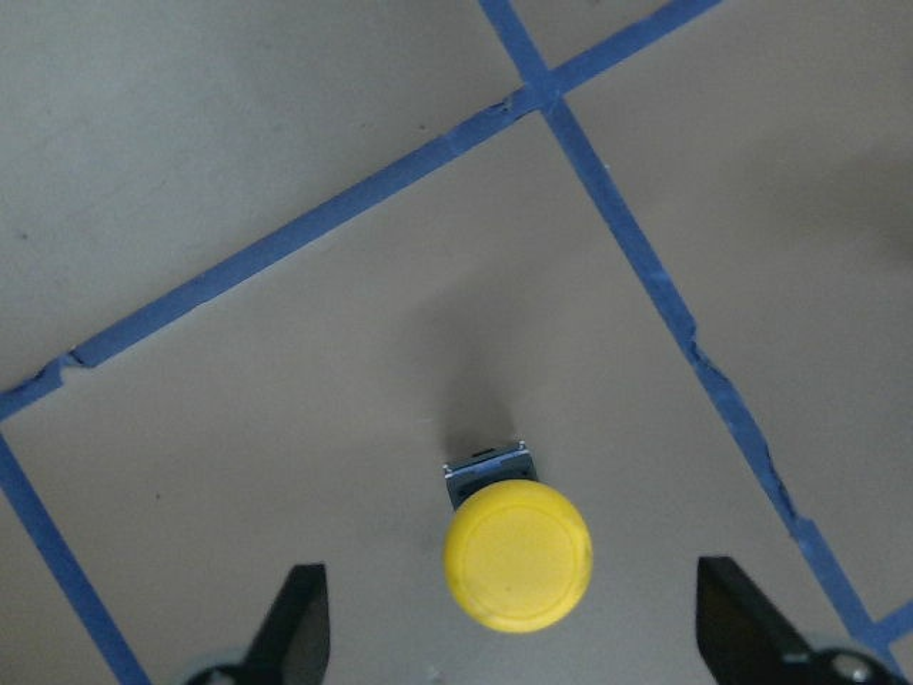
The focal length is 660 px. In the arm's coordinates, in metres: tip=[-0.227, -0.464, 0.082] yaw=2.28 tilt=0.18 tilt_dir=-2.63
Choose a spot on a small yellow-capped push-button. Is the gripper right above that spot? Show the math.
Small yellow-capped push-button: at (518, 550)
Where the gripper would land: (504, 569)
Error right in the image ~ 0.003 m
Error up in the image ~ 0.005 m
Image right, in the arm's axes = (cos(yaw), sin(yaw)) = (cos(2.28), sin(2.28)) = (-0.651, 0.759)
Image up, in the arm's axes = (-sin(yaw), cos(yaw)) = (-0.759, -0.651)
Move = error right * image right + error up * image up = 0.003 * (-0.651, 0.759) + 0.005 * (-0.759, -0.651) = (-0.006, -0.001) m
New position = tip + move = (-0.227, -0.464) + (-0.006, -0.001) = (-0.233, -0.465) m
Length of the move = sqrt((-0.006)**2 + (-0.001)**2) = 0.006 m
Lined up (within 0.02 m)? 0.006 < 0.02, so yes
